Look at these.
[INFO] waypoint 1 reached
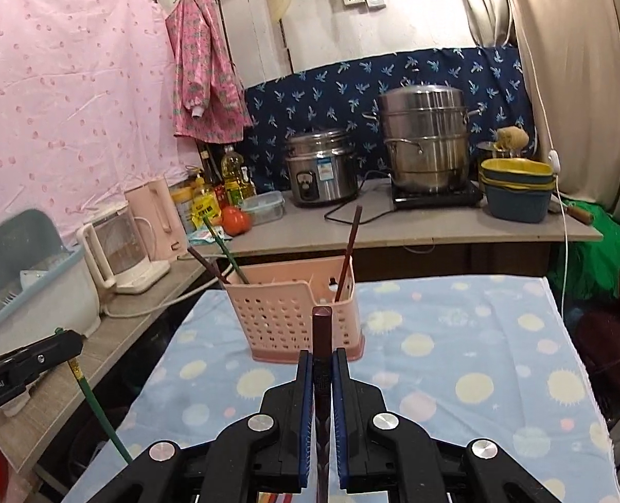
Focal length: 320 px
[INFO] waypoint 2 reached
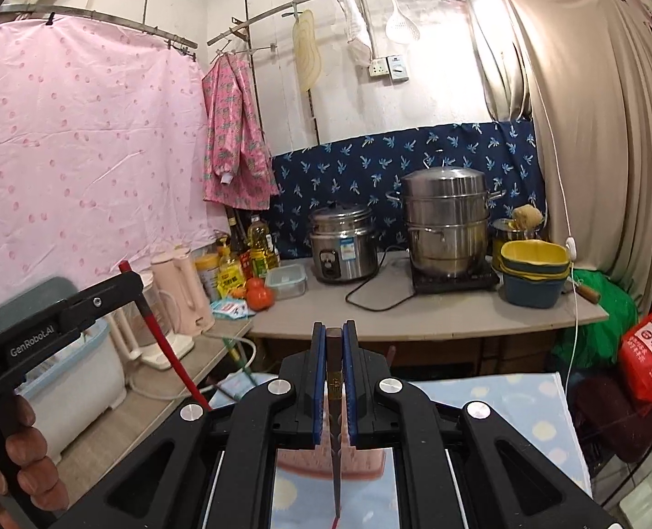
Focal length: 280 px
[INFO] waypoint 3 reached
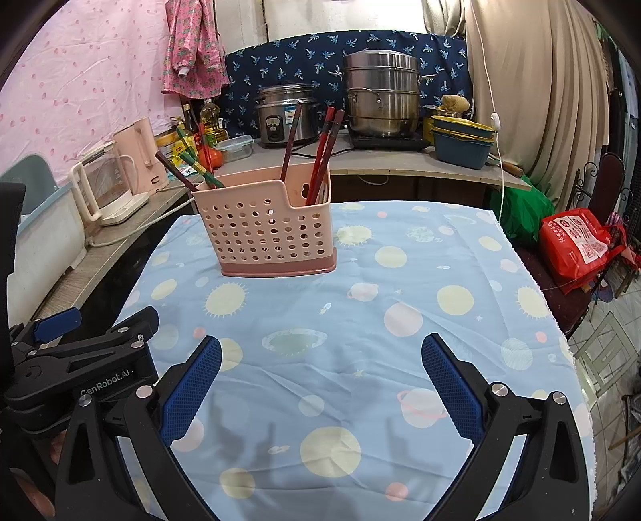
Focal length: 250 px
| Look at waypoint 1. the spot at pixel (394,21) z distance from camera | 1.060 metres |
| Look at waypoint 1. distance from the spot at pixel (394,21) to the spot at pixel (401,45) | 0.117 metres |
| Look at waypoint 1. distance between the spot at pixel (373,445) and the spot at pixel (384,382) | 0.368 metres |
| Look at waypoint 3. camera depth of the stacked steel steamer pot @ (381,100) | 0.650 metres |
